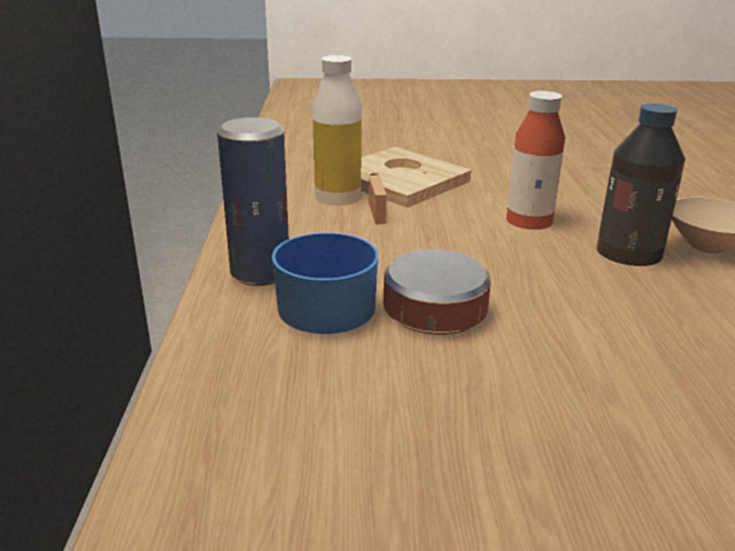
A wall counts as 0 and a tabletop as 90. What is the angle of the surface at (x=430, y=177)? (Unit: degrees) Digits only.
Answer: 90
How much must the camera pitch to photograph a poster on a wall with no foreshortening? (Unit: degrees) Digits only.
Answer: 28
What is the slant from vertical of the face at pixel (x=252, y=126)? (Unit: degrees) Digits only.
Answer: 90
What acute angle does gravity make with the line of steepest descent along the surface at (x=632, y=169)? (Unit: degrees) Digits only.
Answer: 0
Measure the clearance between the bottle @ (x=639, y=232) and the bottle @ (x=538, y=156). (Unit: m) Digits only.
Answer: 0.05
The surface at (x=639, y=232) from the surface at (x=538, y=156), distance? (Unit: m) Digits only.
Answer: 0.12
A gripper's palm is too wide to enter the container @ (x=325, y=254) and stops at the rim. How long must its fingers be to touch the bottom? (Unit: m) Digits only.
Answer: 0.04
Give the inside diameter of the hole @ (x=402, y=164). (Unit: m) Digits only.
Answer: 0.04
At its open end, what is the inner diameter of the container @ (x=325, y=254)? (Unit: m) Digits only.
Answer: 0.08
